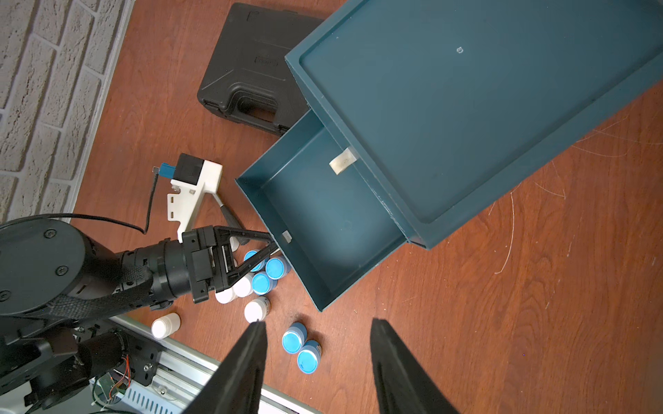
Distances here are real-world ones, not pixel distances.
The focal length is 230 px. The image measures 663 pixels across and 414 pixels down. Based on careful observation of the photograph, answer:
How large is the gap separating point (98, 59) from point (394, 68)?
2.397ft

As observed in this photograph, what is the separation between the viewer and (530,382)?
12.70 inches

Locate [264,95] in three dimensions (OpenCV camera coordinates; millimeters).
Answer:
(-94, -165, 378)

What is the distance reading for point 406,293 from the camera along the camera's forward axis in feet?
1.20

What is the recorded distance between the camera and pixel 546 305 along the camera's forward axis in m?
0.33

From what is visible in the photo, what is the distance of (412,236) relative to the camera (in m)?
0.19

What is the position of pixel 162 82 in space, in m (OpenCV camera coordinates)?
(-0.353, -0.250, 0.512)

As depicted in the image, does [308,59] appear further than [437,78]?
Yes

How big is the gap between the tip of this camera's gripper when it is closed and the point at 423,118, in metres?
0.15

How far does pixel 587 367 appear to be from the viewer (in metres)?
0.31

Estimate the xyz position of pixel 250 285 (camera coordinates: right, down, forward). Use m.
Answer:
(-0.119, 0.125, 0.387)

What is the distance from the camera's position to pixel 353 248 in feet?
1.11

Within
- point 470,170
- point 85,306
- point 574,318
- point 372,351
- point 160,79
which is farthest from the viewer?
point 160,79

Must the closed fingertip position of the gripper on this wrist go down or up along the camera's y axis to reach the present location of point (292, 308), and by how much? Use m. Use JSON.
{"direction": "down", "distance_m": 0.116}

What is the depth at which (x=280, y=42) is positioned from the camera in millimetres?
382

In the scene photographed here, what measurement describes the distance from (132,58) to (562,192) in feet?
2.85

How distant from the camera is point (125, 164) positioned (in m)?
0.51

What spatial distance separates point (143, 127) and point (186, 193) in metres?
0.35

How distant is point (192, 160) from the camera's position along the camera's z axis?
28.7cm

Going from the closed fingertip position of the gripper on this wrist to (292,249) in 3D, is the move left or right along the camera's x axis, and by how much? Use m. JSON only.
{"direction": "left", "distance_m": 0.042}

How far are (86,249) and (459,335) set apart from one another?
1.494 feet

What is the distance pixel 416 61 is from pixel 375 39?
38 mm

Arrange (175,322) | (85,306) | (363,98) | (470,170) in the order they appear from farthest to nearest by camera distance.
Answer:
(175,322), (85,306), (363,98), (470,170)

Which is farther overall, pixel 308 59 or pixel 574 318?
pixel 574 318

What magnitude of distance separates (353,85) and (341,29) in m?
0.05

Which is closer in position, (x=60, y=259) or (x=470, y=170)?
(x=470, y=170)

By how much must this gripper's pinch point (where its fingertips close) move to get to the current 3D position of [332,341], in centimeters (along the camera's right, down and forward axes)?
(1.5, 16.0, 28.5)
